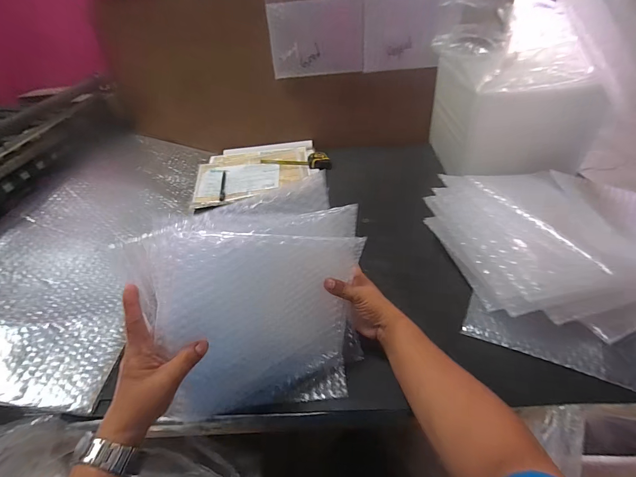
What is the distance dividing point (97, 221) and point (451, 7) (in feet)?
3.253

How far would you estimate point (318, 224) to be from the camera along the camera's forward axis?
1.347 ft

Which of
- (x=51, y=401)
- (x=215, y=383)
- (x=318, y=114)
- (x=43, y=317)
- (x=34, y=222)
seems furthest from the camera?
(x=318, y=114)

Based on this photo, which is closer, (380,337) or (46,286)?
(380,337)

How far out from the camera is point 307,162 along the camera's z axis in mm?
953

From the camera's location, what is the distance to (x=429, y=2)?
81.2 centimetres

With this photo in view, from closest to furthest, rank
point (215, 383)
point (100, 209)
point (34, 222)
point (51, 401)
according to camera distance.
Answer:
1. point (215, 383)
2. point (51, 401)
3. point (34, 222)
4. point (100, 209)

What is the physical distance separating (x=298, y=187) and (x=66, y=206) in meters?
0.624

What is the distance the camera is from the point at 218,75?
0.927 metres

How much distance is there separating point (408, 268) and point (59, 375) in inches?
23.06

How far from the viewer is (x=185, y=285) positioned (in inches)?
13.14

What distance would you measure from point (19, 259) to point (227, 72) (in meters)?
0.670

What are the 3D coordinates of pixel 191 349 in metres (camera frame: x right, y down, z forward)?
(-0.134, 0.118, 0.349)

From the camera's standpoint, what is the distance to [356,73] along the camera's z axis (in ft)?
3.045

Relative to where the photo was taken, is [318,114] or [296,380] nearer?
[296,380]

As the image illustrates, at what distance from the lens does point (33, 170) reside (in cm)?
75.5

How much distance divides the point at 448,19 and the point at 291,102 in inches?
18.16

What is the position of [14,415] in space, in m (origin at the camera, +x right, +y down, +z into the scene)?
(-0.405, 0.236, 0.438)

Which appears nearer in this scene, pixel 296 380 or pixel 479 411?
pixel 479 411

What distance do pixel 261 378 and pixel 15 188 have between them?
70.8 cm

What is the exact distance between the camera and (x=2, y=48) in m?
1.130

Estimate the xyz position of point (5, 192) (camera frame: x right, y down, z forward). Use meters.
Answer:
(-0.651, -0.095, 0.685)

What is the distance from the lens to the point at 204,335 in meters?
0.365
